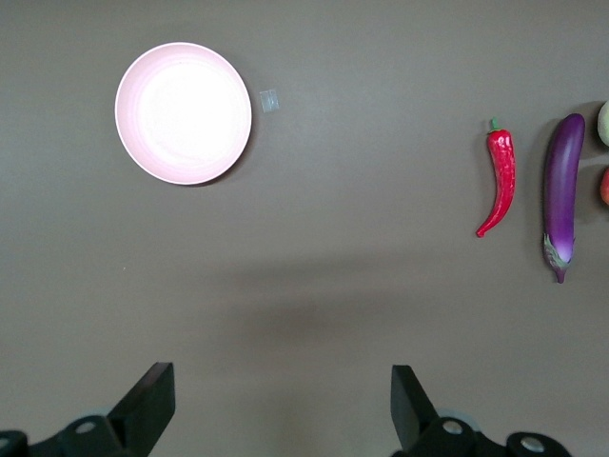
Prompt: Looking at the gripper camera image, is the pale pink plate near x=182, y=111 wider than 4 inches?
Response: Yes.

Prompt: Getting the red chili pepper to the pale pink plate near x=182, y=111 means moving it which way on screen, right or left?
Response: Left.

Prompt: Relative to the pale pink plate near x=182, y=111, tell me if the purple eggplant is right or left in the image.
Response: Right.

Prompt: Toward the purple eggplant in the image: is the pale pink plate near x=182, y=111 moved up or down?
Response: Down.

